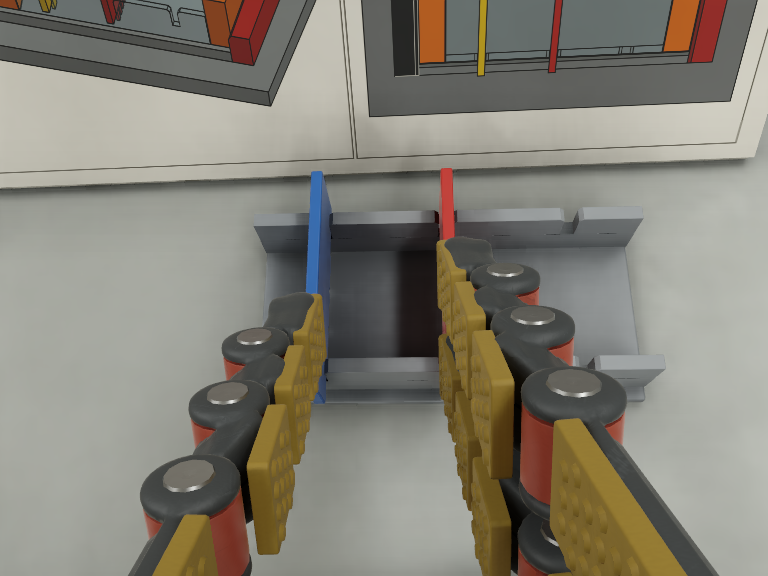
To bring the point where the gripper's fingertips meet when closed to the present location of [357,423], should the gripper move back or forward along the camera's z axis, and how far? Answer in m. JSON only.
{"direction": "forward", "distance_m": 0.089}

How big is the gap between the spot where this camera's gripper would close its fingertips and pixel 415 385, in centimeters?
8.7

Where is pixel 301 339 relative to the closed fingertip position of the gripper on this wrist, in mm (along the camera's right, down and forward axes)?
(-18, -4, -7)

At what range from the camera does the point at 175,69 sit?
26.2cm

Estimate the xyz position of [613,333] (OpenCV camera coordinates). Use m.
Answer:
(0.085, 0.017, 0.260)

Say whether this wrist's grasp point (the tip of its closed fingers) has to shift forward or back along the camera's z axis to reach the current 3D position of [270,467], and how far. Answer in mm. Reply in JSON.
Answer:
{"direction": "back", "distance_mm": 55}

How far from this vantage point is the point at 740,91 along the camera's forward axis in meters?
0.27

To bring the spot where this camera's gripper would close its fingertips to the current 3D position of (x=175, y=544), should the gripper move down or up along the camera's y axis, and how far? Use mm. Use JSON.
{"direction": "down", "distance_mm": 18}

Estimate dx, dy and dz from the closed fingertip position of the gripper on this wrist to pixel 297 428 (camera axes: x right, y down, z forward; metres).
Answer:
(-0.017, 0.012, -0.028)

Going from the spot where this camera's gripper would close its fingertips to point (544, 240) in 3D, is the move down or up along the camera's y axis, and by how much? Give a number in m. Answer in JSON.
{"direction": "up", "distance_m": 0.034}

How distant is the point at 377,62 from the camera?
0.26 m

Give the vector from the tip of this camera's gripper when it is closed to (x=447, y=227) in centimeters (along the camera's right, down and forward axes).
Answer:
(2.2, -3.6, 6.7)

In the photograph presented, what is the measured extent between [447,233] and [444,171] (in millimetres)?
24

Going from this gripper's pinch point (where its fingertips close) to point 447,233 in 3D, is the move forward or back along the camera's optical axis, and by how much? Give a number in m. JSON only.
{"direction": "forward", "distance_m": 0.066}

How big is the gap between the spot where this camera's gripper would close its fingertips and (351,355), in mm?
95

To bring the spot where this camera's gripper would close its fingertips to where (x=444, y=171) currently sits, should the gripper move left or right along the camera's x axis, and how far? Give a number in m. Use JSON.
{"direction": "right", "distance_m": 0.021}

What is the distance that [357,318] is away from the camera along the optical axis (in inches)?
10.52

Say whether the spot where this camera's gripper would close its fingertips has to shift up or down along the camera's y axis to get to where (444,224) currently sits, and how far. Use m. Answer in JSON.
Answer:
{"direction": "up", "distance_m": 0.037}
